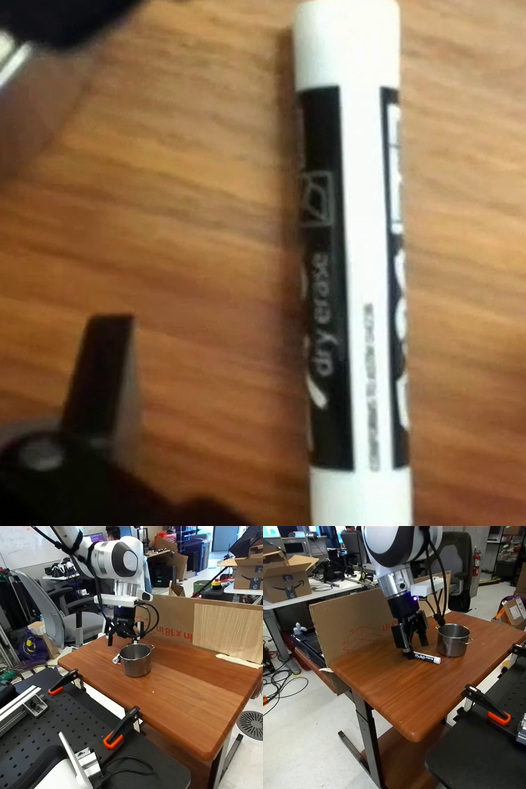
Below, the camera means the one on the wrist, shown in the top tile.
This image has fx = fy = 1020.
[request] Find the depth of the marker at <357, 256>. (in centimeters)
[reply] 17.6
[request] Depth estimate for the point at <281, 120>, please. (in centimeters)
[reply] 19.6
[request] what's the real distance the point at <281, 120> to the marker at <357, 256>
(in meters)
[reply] 0.036
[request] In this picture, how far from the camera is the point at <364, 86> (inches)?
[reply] 6.9
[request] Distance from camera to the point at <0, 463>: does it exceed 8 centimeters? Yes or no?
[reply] Yes.
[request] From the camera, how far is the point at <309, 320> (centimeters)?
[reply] 18.1
